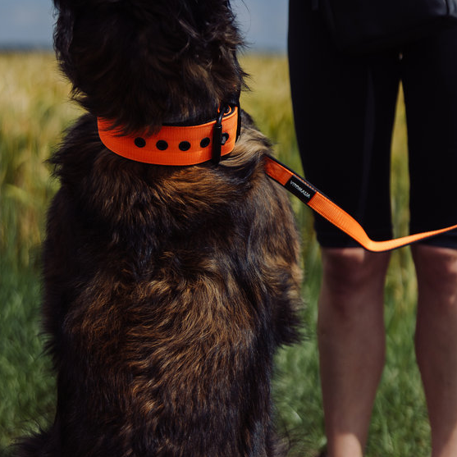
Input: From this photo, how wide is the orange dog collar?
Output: 4.2 cm
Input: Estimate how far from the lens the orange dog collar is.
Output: 91.0 cm
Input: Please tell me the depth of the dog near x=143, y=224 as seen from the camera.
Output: 88.2 cm
